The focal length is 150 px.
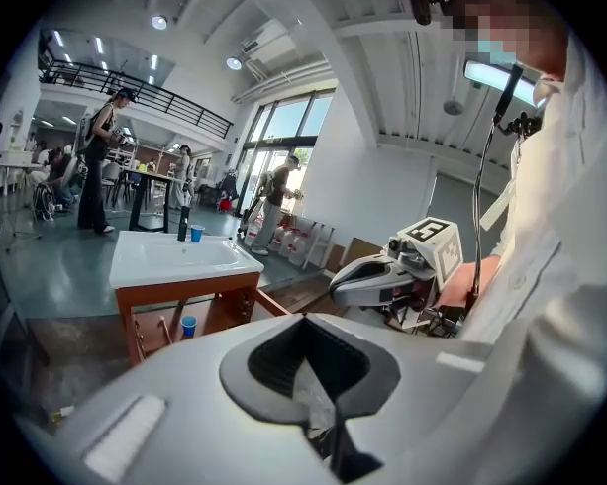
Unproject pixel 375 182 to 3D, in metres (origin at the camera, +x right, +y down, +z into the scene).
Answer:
(1.203, -1.001, 2.247)

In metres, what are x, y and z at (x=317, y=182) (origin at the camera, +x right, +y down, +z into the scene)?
(0.273, -1.191, 2.834)

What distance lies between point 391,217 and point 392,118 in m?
1.53

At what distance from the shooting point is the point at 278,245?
8.665 ft

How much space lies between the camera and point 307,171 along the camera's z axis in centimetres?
296.8

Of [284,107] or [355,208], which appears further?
[284,107]

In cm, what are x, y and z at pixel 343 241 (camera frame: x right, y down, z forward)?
(68.8, -2.6, 254.4)

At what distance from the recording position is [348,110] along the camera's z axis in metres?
2.46

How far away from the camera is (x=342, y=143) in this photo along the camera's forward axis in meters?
2.56

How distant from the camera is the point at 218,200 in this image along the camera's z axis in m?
4.58

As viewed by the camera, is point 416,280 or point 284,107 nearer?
point 416,280

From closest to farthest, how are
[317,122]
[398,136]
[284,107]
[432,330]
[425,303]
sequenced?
1. [425,303]
2. [432,330]
3. [398,136]
4. [317,122]
5. [284,107]

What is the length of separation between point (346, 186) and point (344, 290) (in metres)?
2.68

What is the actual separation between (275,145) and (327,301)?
4327 mm

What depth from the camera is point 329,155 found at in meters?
2.70

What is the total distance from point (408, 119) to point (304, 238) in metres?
2.41

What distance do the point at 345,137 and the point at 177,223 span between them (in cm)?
351.7

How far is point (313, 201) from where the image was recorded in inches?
112.65

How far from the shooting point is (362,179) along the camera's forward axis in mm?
2362

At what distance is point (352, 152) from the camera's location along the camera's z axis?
2.46 metres

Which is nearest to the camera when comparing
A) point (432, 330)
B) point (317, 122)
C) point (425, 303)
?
point (425, 303)

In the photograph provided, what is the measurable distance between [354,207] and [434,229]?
96.38 inches

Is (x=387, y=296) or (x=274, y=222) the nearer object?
(x=387, y=296)
